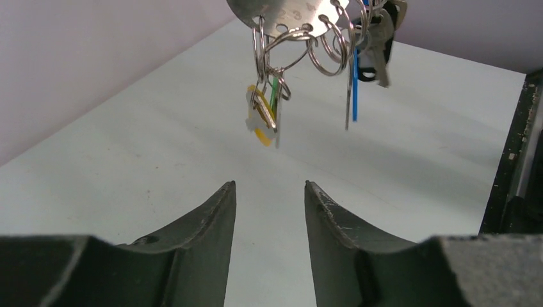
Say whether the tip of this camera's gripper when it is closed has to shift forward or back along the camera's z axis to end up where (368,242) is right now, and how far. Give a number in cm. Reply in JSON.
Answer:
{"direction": "back", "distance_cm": 7.8}

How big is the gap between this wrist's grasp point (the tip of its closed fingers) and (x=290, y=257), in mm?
236

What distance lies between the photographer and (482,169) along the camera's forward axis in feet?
1.381

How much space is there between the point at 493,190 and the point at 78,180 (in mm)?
652

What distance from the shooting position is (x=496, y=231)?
36.2 cm

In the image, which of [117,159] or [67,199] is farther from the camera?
[117,159]

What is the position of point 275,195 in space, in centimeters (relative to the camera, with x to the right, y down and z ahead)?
(0.3, 6.2, 41.3)

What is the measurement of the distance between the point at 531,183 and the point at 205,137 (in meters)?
0.512

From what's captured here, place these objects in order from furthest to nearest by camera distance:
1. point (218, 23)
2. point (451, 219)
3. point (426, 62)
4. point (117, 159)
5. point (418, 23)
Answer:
1. point (218, 23)
2. point (418, 23)
3. point (426, 62)
4. point (117, 159)
5. point (451, 219)

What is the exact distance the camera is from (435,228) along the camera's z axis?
1.201 ft

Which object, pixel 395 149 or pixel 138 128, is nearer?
pixel 395 149

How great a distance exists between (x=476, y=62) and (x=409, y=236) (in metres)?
0.517

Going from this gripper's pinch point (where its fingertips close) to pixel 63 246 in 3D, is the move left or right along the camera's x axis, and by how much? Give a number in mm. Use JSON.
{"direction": "left", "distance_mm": 25}

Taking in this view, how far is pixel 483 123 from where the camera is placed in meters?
0.478

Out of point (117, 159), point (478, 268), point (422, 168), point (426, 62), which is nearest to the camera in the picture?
point (478, 268)

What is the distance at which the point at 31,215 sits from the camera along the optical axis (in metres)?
0.420

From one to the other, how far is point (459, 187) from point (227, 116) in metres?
0.405

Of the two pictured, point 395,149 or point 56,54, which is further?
point 56,54

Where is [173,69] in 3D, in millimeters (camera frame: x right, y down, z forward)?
(-237, -200, 650)

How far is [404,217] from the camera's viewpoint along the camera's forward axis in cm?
37.8

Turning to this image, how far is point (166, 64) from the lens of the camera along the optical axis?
26.06 inches

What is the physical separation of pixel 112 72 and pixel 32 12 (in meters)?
0.157

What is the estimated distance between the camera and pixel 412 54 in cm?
62.1

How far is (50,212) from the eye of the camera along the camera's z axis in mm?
423

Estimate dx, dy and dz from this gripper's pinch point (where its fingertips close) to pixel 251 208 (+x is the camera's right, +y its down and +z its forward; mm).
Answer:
(-31, 61, 253)

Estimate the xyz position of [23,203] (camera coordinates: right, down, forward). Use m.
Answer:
(-0.400, 0.079, 0.436)

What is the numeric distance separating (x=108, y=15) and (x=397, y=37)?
66.7cm
